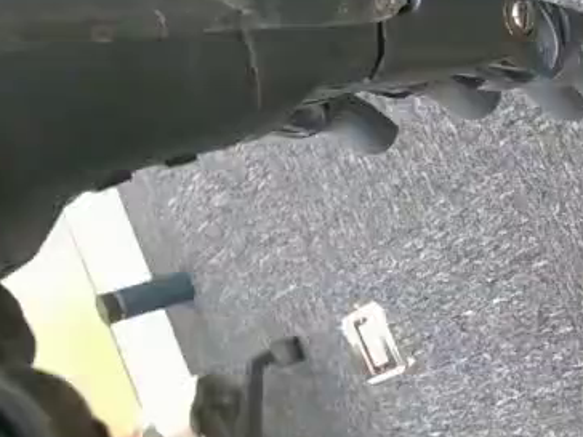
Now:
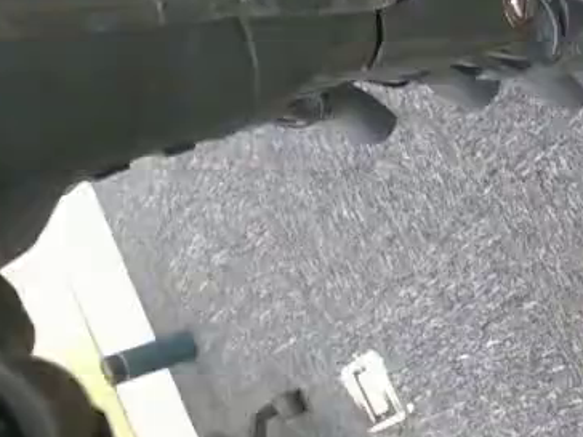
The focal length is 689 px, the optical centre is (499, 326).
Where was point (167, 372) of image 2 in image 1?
[163, 312]
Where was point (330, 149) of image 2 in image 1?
hidden
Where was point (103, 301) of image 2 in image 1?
[98, 237]
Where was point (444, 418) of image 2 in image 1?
[445, 373]
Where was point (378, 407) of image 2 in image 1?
[378, 359]
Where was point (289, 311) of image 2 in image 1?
[289, 257]
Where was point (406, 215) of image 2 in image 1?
[416, 164]
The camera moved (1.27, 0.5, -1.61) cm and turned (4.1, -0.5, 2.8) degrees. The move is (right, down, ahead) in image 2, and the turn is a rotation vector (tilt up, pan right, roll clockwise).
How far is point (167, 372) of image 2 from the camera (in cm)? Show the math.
In image 1: (163, 312)
Lens distortion: small
With the camera's turn undone = (163, 312) rotated by (-4.1, 0.5, -2.8) degrees = (171, 378)
Disparity in y = 378 - 372 = 6 px, too small to triangulate
Estimated depth ≈ 98.1 cm
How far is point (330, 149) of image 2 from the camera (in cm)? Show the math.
In image 1: hidden, so can't triangulate
Estimated depth ≈ 70.4 cm
